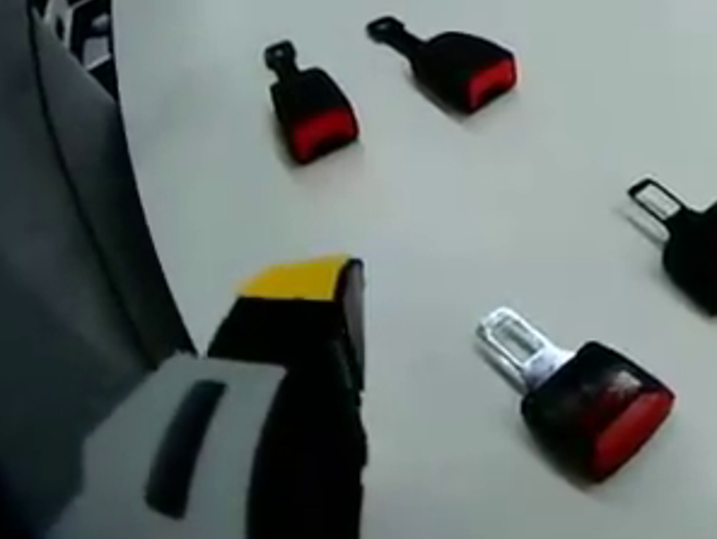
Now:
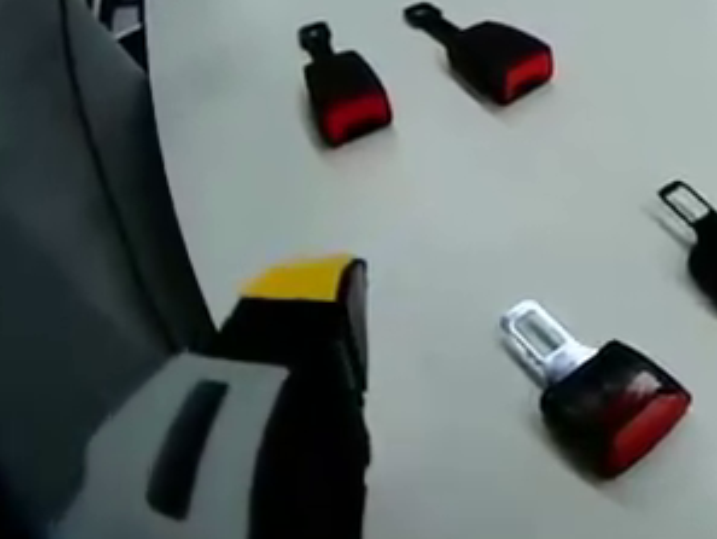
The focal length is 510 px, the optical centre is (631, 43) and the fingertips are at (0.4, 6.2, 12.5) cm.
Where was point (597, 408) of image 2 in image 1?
[577, 410]
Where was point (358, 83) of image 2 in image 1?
[324, 99]
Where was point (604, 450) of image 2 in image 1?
[589, 453]
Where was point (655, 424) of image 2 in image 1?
[639, 424]
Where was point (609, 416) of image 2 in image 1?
[590, 418]
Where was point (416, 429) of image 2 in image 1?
[403, 438]
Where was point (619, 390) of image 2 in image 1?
[599, 391]
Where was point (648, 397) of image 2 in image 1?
[629, 397]
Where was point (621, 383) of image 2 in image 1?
[601, 384]
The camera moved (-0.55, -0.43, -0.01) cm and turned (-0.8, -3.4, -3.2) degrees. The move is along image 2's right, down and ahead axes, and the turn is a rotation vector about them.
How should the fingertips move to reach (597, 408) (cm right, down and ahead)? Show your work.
In image 1: (577, 410)
Lens distortion: significant, but it mostly cancels in the depth
With the camera's turn undone = (577, 410) rotated by (0.8, 3.4, 3.2) degrees = (588, 395)
Parallax in y = 395 - 408 = -13 px
Pixels from centre = 395 - 43 = 352 px
Depth = (focal length * move down - pixels from centre * move ahead) / parallax = (510 * (-0.43) - 352 * (-0.01)) / (-13) = (-219.3 - (-3.52)) / (-13) = -215.78 / (-13) = 16.6 cm
Right of the camera ≈ -1.4 cm
Down from the camera ≈ 14.7 cm
From the fingertips = (right, down, depth) - fingertips = (-1.4, 14.7, 16.6) - (0.4, 6.2, 12.5) = (-1.8, 8.5, 4.1) cm
Would the fingertips close on that exact spot? no
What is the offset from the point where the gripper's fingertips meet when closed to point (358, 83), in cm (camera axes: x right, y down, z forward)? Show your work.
In image 1: (324, 99)
Lens distortion: too large to triangulate
Estimated depth ≈ 29.1 cm
Right of the camera ≈ -17.4 cm
Down from the camera ≈ 2.6 cm
From the fingertips = (right, down, depth) - fingertips = (-17.4, 2.6, 29.1) - (0.4, 6.2, 12.5) = (-17.8, -3.6, 16.6) cm
Would the fingertips close on that exact spot? no
